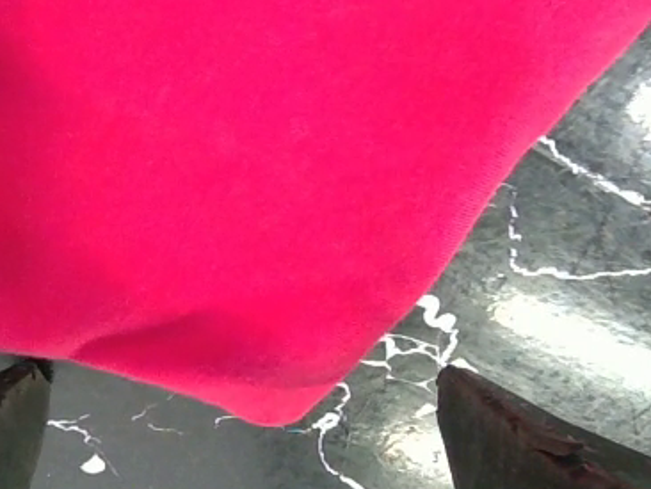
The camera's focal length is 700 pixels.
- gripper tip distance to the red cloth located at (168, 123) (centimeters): 6.2
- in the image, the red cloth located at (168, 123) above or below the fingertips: above
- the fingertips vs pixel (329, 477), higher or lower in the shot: higher
